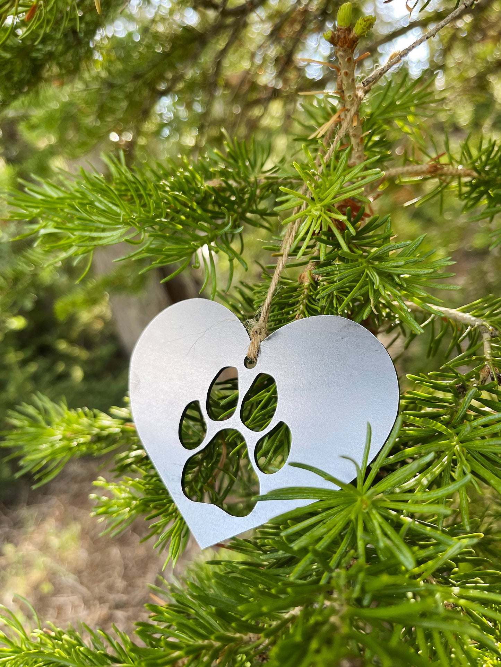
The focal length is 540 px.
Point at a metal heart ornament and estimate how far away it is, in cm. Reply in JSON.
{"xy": [307, 401], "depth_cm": 15.7}
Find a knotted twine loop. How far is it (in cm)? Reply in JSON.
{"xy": [287, 245], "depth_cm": 16.2}
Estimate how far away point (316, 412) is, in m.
0.155
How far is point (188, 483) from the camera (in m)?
0.179
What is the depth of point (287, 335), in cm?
16.5
